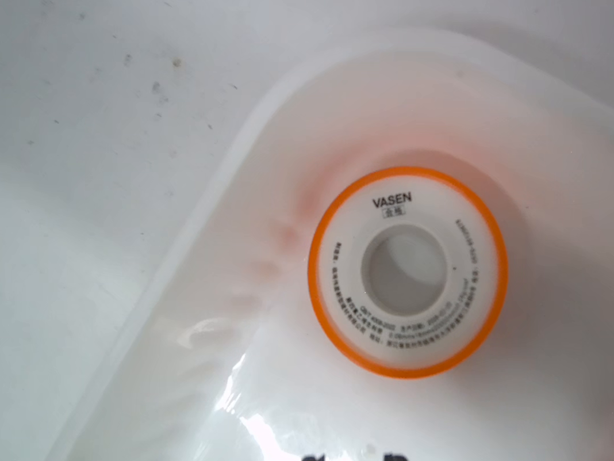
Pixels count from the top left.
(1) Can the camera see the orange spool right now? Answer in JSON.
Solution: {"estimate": true}
